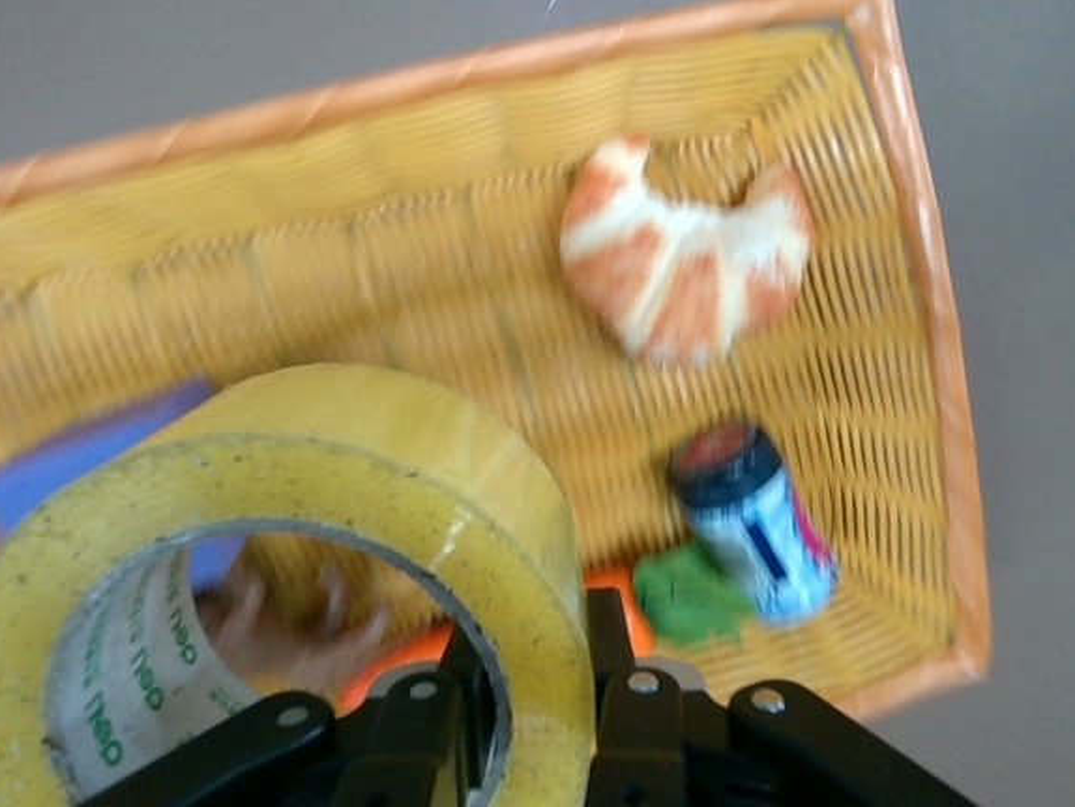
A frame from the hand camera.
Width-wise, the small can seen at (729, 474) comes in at 0.041 metres.
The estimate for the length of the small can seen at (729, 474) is 0.088 metres.
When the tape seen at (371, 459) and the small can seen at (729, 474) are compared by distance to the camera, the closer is the tape.
